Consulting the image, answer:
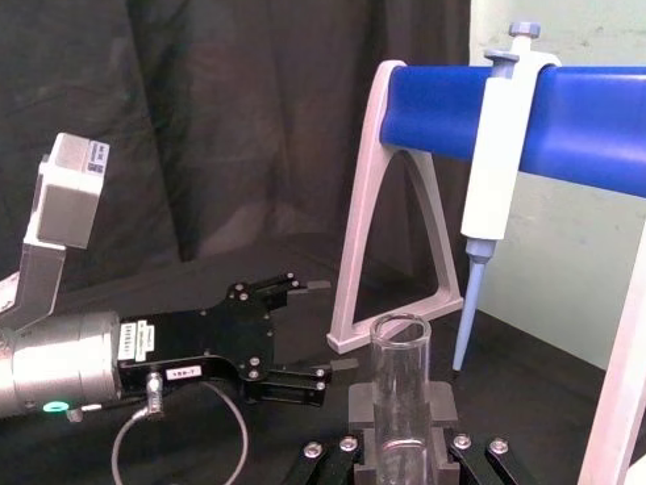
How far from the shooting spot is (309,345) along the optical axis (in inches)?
21.23

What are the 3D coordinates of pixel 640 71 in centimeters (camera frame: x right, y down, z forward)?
(17.3, -9.4, 26.8)

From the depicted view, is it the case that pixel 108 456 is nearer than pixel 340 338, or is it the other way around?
pixel 108 456

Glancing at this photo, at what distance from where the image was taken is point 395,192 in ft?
2.956

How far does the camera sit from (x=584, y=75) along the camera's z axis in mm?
295

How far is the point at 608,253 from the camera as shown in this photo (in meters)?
0.734

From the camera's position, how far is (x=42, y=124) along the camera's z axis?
2.087 ft

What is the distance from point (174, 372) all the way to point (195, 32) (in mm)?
517

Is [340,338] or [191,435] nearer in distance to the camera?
[191,435]

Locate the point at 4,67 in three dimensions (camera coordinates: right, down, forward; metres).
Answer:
(-0.356, -0.197, 0.600)

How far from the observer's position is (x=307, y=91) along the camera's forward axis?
787 mm

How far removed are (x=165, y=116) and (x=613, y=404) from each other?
0.627 m

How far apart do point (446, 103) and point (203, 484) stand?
13.25 inches

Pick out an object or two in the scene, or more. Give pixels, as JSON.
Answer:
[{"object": "test tube", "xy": [400, 397]}]

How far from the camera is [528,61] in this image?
306 mm

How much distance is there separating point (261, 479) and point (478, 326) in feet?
0.933

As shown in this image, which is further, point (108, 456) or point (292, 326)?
point (292, 326)

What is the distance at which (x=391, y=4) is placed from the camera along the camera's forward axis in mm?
758
